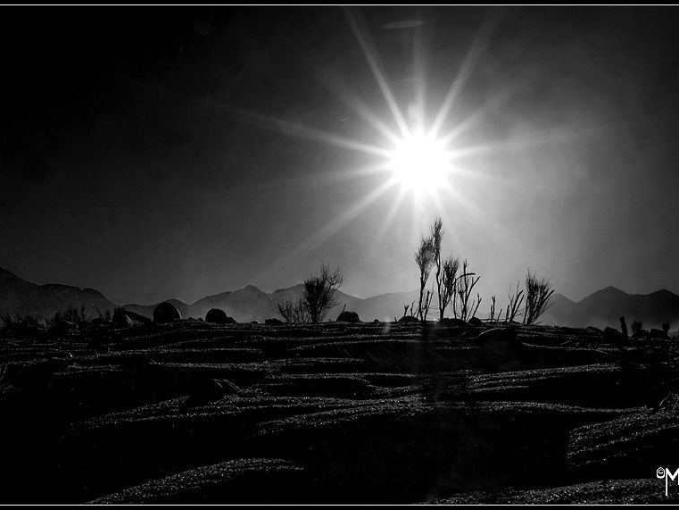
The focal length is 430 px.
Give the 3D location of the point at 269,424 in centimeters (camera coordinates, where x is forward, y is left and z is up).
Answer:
(274, 45, -109)

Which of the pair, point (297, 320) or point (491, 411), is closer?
point (491, 411)

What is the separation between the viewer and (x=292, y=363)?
15.8 ft

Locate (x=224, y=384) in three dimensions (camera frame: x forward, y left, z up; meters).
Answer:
(3.61, 0.97, -1.10)

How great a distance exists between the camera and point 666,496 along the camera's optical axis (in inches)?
68.1

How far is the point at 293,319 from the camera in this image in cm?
2130

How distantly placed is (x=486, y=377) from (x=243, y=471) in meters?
2.91

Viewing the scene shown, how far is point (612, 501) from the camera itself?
1.72 m

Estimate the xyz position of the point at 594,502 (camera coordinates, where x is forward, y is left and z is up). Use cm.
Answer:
(172, -101, -98)

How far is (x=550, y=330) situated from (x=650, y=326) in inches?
335

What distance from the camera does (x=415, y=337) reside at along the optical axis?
7.21 m

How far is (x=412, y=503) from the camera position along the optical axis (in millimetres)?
1999

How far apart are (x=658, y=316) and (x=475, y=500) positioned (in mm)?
73318

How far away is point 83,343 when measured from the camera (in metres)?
6.65

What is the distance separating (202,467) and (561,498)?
1711mm

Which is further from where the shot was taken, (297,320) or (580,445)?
(297,320)

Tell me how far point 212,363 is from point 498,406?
316 cm

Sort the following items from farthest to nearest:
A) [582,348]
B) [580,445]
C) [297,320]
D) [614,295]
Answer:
[614,295]
[297,320]
[582,348]
[580,445]

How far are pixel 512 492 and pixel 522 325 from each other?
10804 millimetres

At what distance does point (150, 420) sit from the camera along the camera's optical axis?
2.86m

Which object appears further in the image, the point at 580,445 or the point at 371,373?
the point at 371,373

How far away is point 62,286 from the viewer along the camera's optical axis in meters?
44.9

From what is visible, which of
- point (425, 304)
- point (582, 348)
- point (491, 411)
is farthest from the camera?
point (425, 304)
